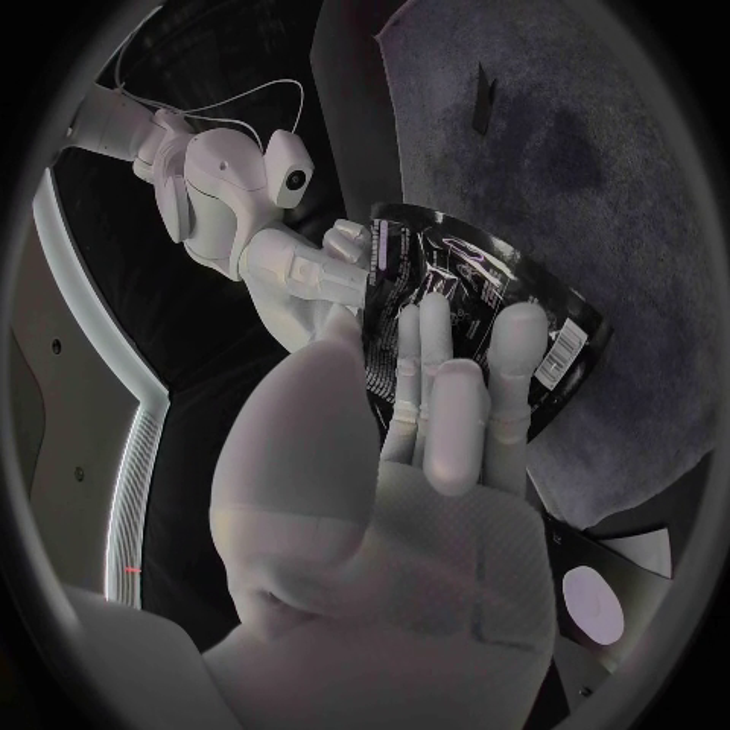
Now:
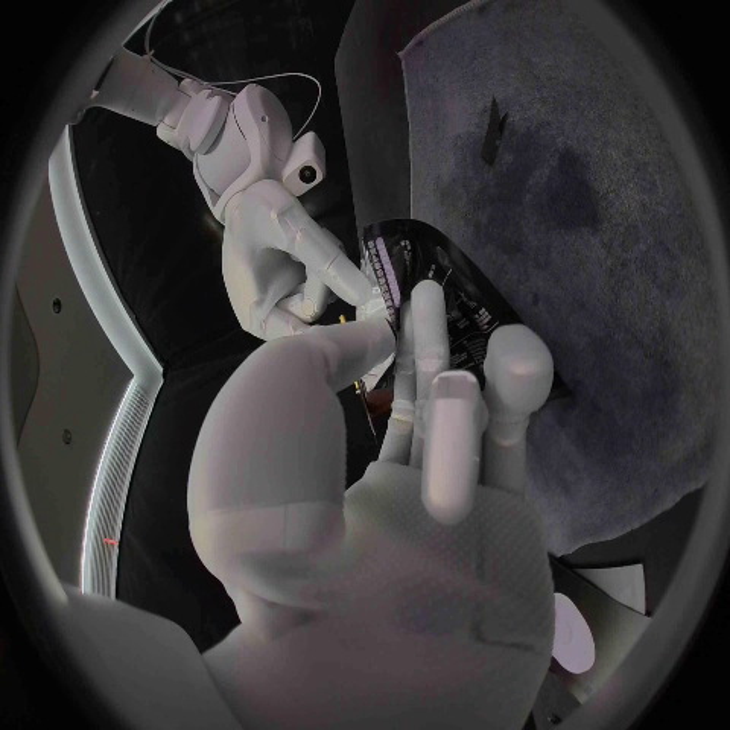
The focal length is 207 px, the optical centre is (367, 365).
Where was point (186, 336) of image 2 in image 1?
[188, 356]
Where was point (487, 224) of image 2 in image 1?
[485, 196]
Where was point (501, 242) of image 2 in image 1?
[501, 213]
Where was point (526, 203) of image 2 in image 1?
[525, 169]
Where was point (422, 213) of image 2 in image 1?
[414, 195]
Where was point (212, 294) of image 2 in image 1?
[210, 309]
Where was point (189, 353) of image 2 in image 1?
[193, 372]
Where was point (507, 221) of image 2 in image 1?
[506, 190]
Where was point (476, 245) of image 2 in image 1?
[475, 220]
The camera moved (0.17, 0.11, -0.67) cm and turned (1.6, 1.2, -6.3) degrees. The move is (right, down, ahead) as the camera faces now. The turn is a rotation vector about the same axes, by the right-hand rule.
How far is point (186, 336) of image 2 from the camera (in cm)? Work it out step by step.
In image 1: (188, 356)
Lens distortion: too large to triangulate
Depth by eye ≈ 96.9 cm
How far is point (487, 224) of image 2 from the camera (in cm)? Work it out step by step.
In image 1: (485, 196)
Lens distortion: too large to triangulate
Depth by eye ≈ 12.4 cm
